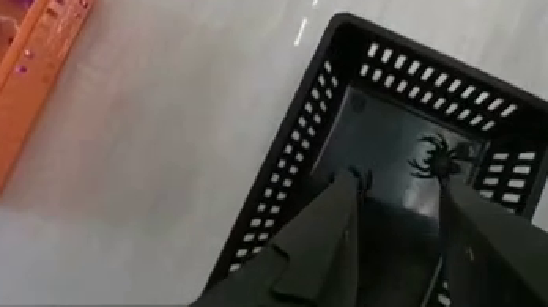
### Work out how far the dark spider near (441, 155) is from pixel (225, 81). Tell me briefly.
12.0 centimeters or so.

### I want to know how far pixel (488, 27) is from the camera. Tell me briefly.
Somewhere near 26.3 centimeters.

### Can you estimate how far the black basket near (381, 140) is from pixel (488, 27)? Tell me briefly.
Just about 8.8 centimeters.

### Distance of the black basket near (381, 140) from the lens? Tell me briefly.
Looks like 26.0 centimeters.

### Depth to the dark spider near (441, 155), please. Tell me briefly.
Maybe 25.7 centimeters.

